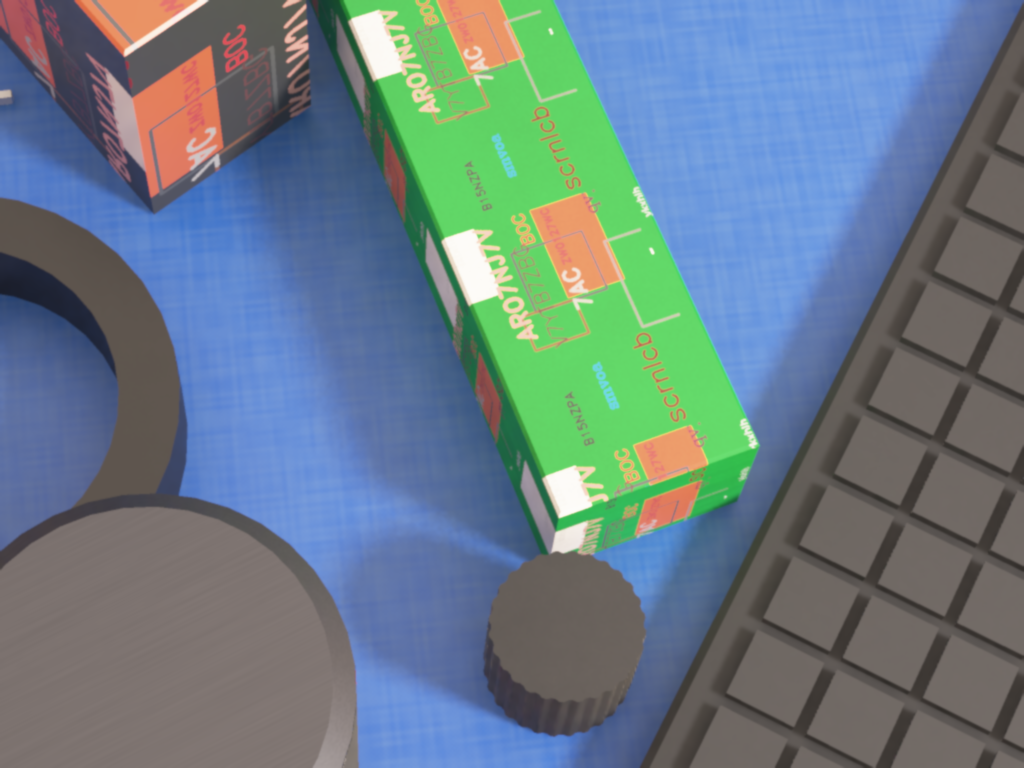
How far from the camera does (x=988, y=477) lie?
0.536 m

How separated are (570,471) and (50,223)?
0.132m

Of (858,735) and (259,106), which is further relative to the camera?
(259,106)

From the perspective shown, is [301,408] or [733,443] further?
[301,408]

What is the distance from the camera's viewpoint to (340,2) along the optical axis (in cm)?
55.3

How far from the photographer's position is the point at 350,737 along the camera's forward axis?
414 millimetres

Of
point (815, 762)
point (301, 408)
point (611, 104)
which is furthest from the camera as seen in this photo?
point (611, 104)

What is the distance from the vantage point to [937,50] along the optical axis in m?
0.598

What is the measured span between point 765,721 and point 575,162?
131mm

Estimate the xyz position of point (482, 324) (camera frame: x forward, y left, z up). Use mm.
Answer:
(522, 6, 13)

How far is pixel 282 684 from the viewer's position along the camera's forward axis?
41.3cm

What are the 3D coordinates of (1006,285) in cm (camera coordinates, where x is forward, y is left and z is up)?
(55.8, -11.5, 2.3)

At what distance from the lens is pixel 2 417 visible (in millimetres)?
547

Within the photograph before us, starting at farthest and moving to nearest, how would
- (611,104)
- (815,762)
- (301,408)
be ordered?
(611,104) → (301,408) → (815,762)

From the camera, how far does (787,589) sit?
1.717 ft

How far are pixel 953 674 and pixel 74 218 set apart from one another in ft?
0.752

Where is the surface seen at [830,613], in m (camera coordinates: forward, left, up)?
(0.522, -0.069, -0.050)

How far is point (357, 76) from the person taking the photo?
564mm

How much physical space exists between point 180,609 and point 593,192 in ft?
0.535

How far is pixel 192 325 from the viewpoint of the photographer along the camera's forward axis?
0.559 m

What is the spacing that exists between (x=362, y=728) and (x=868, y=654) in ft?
0.365

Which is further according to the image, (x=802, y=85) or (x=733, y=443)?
(x=802, y=85)

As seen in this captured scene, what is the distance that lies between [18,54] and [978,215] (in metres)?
0.233
